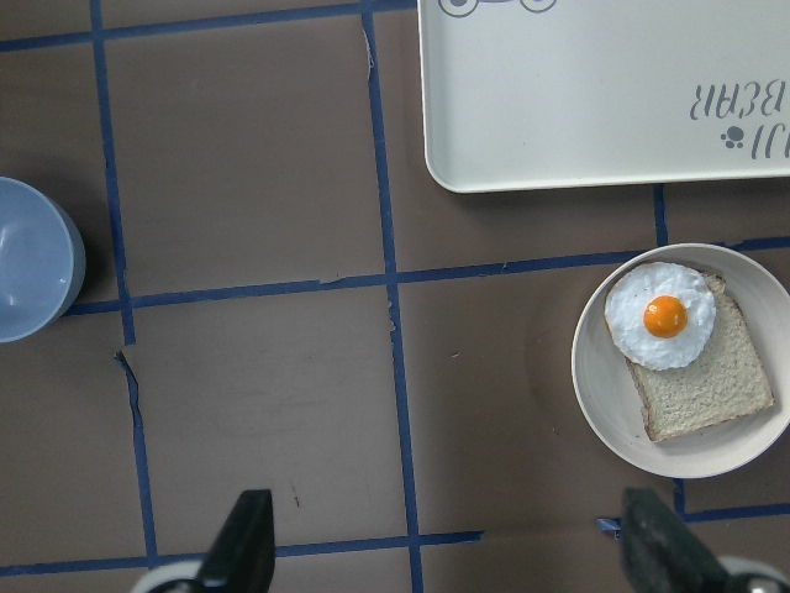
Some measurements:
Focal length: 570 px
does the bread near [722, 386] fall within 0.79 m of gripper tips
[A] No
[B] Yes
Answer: B
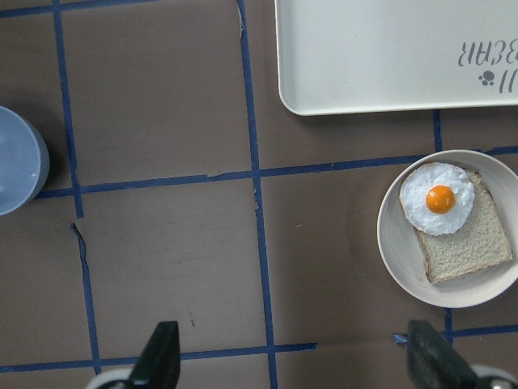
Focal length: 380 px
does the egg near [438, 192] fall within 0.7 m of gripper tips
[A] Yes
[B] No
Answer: A
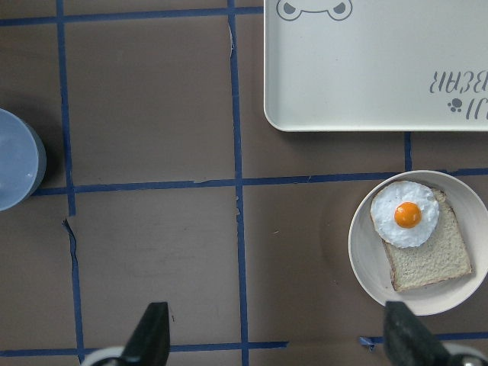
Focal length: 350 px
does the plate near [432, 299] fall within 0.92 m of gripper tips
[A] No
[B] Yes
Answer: B
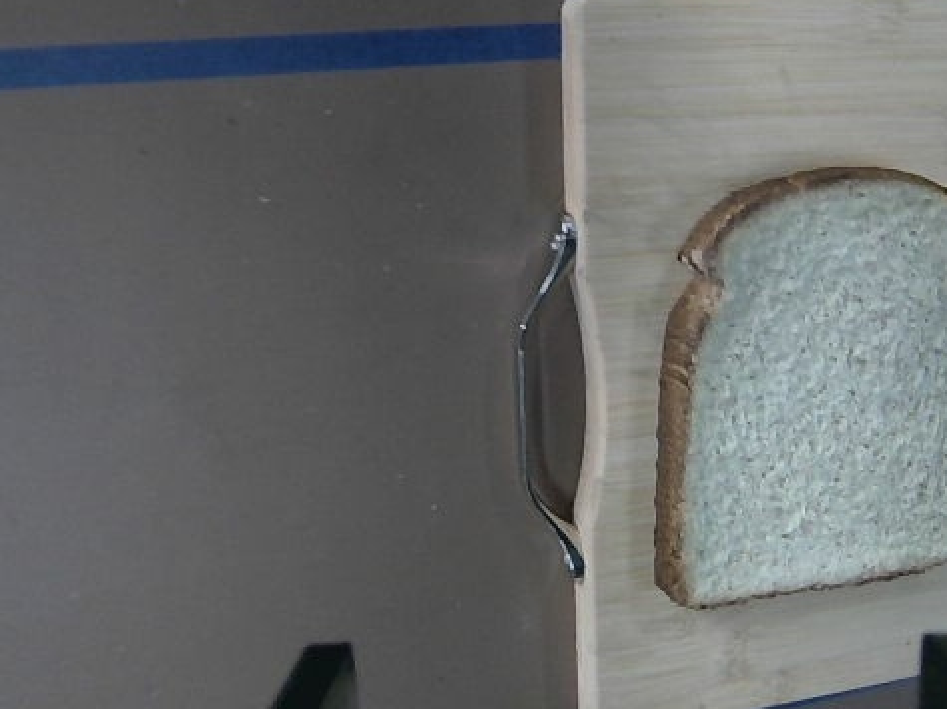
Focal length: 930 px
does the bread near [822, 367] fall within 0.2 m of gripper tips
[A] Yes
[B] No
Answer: A
